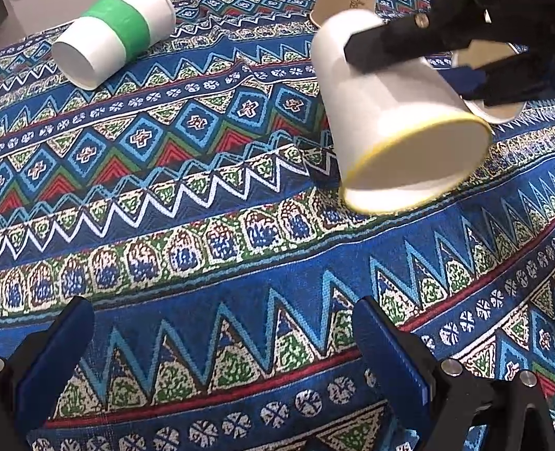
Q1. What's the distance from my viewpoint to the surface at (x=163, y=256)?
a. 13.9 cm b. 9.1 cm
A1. a. 13.9 cm

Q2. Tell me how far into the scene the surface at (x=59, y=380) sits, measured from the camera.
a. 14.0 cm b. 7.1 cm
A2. b. 7.1 cm

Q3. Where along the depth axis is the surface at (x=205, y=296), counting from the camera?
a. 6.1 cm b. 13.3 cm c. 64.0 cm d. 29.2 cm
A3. b. 13.3 cm

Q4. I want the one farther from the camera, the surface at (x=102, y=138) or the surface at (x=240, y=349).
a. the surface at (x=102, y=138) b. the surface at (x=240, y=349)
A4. a. the surface at (x=102, y=138)

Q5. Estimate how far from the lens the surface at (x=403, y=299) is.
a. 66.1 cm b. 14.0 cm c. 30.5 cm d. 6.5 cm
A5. b. 14.0 cm

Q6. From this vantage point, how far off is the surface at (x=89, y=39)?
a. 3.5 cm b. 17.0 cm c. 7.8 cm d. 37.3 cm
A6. b. 17.0 cm

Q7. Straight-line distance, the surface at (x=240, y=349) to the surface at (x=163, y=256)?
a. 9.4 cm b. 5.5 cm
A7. b. 5.5 cm

